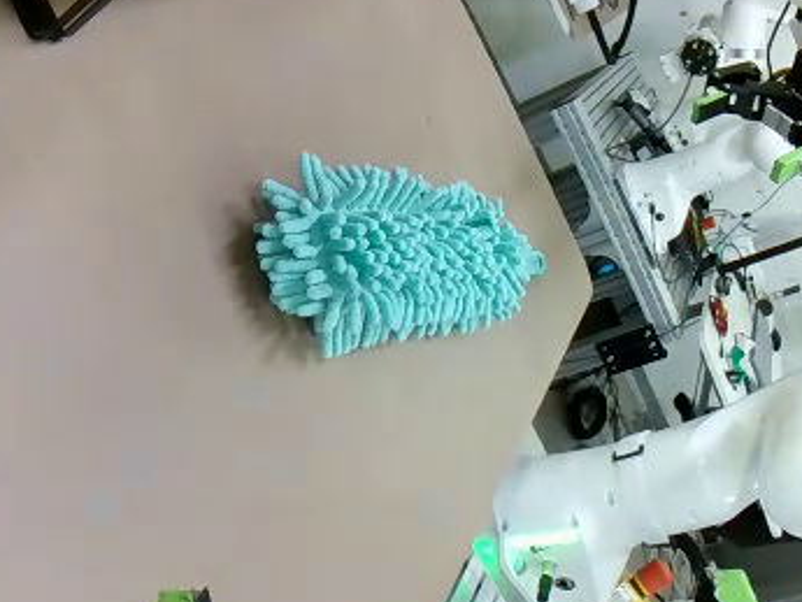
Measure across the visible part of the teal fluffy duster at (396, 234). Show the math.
Physical size ≈ 11.0 cm
Edges: (384, 170), (415, 335)
Apparent size = √((415 - 384)² + (335 - 170)²) = 168 px
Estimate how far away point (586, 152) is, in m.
1.745
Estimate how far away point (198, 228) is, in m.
0.425
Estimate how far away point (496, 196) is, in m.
0.778
